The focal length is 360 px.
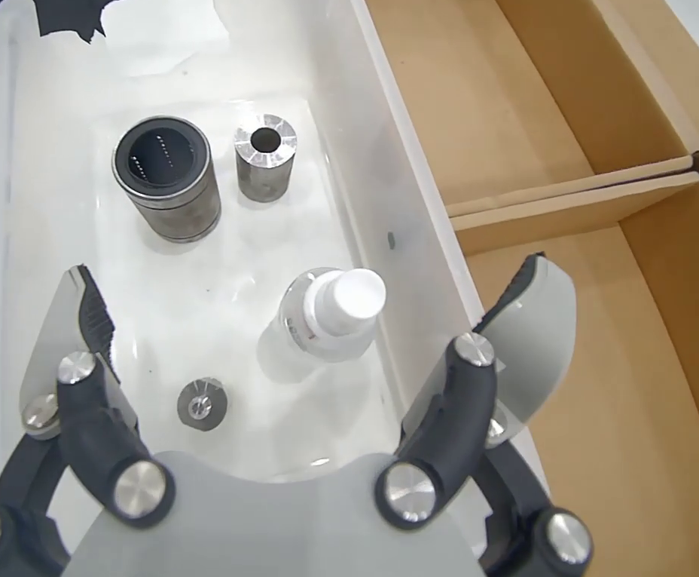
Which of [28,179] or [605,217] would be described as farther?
[605,217]

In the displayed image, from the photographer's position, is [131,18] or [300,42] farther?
[300,42]

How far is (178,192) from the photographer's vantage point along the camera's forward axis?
16.6 cm

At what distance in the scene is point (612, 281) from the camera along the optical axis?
295 millimetres

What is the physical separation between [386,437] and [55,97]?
302mm

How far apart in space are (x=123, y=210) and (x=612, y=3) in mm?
576

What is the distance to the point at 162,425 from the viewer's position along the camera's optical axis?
0.20 meters

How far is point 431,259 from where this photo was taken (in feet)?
0.56

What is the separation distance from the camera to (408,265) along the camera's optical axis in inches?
7.61

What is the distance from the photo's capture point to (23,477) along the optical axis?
0.07m

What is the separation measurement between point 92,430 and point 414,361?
16.9 cm

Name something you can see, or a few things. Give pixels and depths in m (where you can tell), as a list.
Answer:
- small metal disc (204, 404): 0.175 m
- large dark bearing sleeve (165, 179)
- smaller steel bushing (264, 158): 0.199 m

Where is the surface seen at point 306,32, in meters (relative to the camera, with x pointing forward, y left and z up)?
(0.218, 0.027, 0.170)

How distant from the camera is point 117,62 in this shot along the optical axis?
0.19 metres

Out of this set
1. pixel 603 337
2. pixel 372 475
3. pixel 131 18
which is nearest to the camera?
pixel 372 475

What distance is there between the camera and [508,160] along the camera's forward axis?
0.972ft

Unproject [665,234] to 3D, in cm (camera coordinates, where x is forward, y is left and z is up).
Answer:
(27.9, -22.8, 3.9)

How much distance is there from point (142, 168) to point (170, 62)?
8.7 centimetres
